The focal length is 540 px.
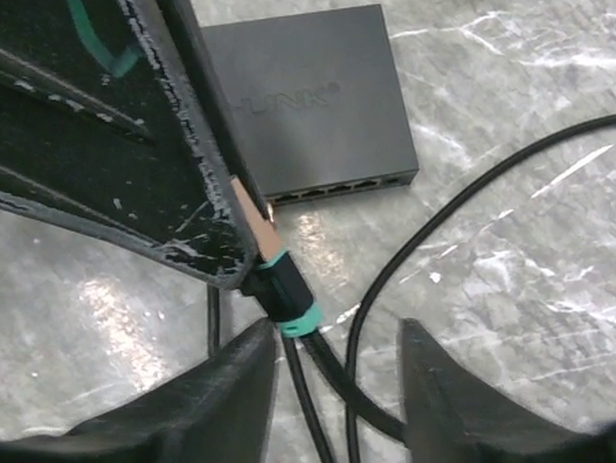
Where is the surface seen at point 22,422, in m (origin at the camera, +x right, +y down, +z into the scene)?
(-0.145, 0.098, 0.281)

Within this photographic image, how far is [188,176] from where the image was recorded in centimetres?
11.4

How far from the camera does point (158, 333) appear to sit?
11.45 inches

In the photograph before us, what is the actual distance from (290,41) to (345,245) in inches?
4.53

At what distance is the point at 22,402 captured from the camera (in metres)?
0.283

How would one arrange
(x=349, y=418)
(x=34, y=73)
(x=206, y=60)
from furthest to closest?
(x=349, y=418) > (x=206, y=60) > (x=34, y=73)

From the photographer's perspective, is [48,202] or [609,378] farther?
[609,378]

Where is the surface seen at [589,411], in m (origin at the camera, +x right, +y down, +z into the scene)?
(0.156, 0.100, 0.280)

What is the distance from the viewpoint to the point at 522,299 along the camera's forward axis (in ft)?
0.966

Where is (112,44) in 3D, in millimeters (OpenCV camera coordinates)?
(-36, -34, 104)

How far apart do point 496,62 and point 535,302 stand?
148 millimetres

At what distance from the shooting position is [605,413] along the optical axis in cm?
28.0

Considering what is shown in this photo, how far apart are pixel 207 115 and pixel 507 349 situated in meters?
0.228

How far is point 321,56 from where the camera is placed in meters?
0.299

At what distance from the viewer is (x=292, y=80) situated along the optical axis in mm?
296

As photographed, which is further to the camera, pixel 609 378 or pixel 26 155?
pixel 609 378

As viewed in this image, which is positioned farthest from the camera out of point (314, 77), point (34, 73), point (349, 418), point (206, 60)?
point (314, 77)

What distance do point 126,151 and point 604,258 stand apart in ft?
0.928

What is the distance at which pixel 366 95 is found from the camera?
29.4cm

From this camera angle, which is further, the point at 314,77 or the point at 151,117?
the point at 314,77

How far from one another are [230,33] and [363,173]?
10.5cm

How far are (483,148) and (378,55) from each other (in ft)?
0.269

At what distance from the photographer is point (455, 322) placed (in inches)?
11.48
